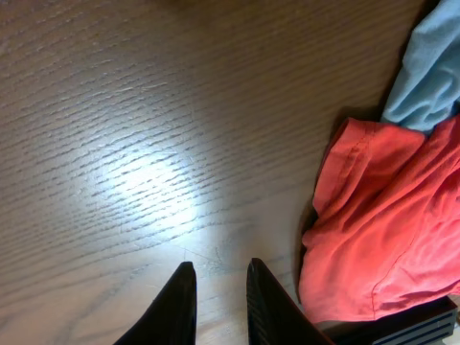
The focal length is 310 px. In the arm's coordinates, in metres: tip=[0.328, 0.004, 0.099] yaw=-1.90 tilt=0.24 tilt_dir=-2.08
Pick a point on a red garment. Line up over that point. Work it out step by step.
Red garment: pixel (406, 185)
Spot straight below the gripper: (178, 147)
Error right in the image ≈ 0.149 m
Error up in the image ≈ -0.030 m
Image right, in the arm's axes = (cos(yaw), sin(yaw)) = (cos(-1.90), sin(-1.90)) = (-0.323, -0.946)
Image up, in the arm's axes = (-sin(yaw), cos(yaw)) = (0.946, -0.323)
Move = error right · image right + error up · image up = 0.149 · (-0.323, -0.946) + (-0.030) · (0.946, -0.323) = (-0.077, -0.131) m
Target = tip + move = (0.328, 0.004) + (-0.077, -0.131) = (0.251, -0.127) m
Distance to move = √((-0.077)² + (-0.131)²) = 0.152 m
Lined up to begin with (within 0.02 m)? 0.152 ≥ 0.02, so no
